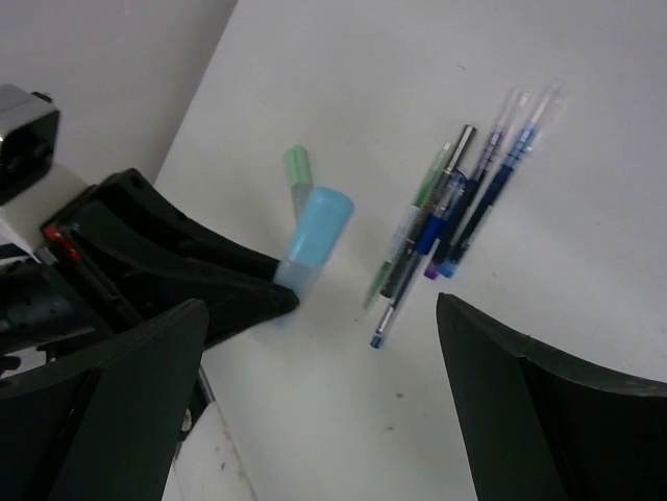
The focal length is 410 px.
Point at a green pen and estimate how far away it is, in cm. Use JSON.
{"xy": [380, 277], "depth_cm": 33.3}
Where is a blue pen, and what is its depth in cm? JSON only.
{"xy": [543, 114], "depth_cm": 26.2}
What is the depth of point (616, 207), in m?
0.229
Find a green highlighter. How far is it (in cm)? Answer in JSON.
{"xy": [297, 167], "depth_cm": 40.6}
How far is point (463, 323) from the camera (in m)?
0.120
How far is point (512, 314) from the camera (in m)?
0.261
